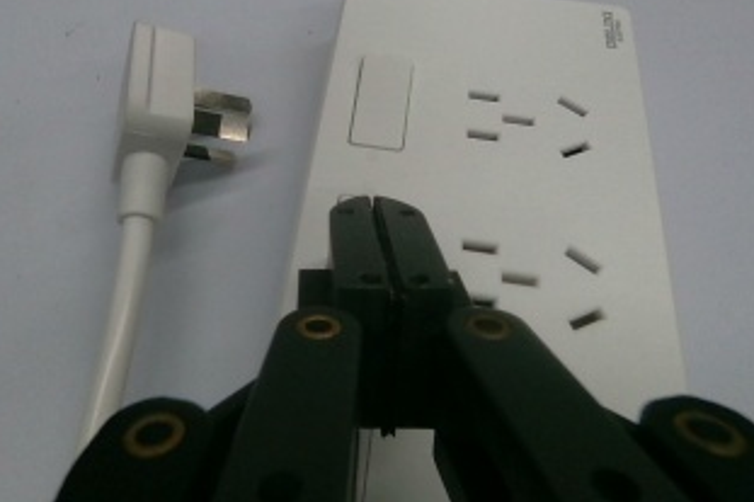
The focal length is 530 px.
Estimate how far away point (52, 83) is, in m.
0.172
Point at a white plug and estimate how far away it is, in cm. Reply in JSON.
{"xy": [168, 112], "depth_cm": 12.7}
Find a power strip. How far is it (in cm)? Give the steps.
Location: (483, 115)
Edge pixels: (316, 148), (658, 219)
Apparent size = sqrt((658 - 316)^2 + (219 - 148)^2) = 349 px
Real size: about 8.3 cm
Distance from the camera = focal length * real size / apparent size = 530 * 8.3 / 349 = 12.6 cm
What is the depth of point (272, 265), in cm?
14.4
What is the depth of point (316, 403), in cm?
5.6
